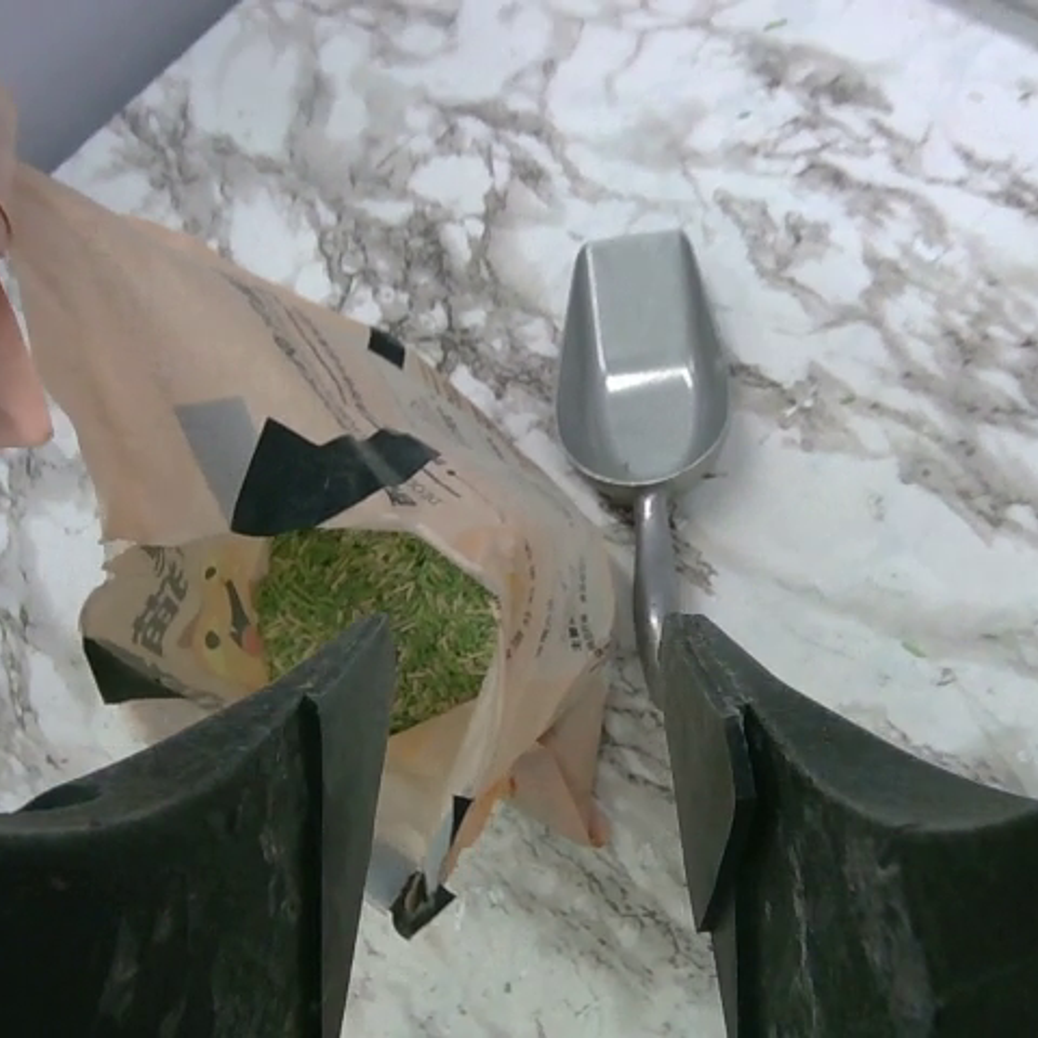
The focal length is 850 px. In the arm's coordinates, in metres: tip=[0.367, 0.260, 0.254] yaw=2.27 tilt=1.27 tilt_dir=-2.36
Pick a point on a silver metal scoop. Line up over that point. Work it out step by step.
Silver metal scoop: pixel (641, 373)
Going straight down, the gripper lands at: (677, 763)
Offset right in the picture ≈ -0.007 m
Offset up in the picture ≈ 0.189 m
Picture right, in the arm's axes = (cos(yaw), sin(yaw)) = (cos(2.27), sin(2.27)) = (-0.644, 0.765)
Picture up, in the arm's axes = (-sin(yaw), cos(yaw)) = (-0.765, -0.644)
Move = offset right × picture right + offset up × picture up = -0.007 × (-0.644, 0.765) + 0.189 × (-0.765, -0.644) = (-0.140, -0.127) m
Goal = tip + move = (0.367, 0.260) + (-0.140, -0.127) = (0.227, 0.133) m
Distance to move = √((-0.140)² + (-0.127)²) = 0.189 m
Lined up before moving (within 0.02 m)? 0.189 ≥ 0.02, so no
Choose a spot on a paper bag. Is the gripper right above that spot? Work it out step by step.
Paper bag: pixel (238, 411)
Going straight down, the gripper lands at: (677, 763)
Offset right in the picture ≈ -0.078 m
Offset up in the picture ≈ 0.063 m
Picture right, in the arm's axes = (cos(yaw), sin(yaw)) = (cos(2.27), sin(2.27)) = (-0.644, 0.765)
Picture up, in the arm's axes = (-sin(yaw), cos(yaw)) = (-0.765, -0.644)
Move = offset right × picture right + offset up × picture up = -0.078 × (-0.644, 0.765) + 0.063 × (-0.765, -0.644) = (0.002, -0.100) m
Goal = tip + move = (0.367, 0.260) + (0.002, -0.100) = (0.369, 0.160) m
Distance to move = √(0.002² + (-0.100)²) = 0.100 m
Lined up (within 0.02 m)? 0.100 ≥ 0.02, so no
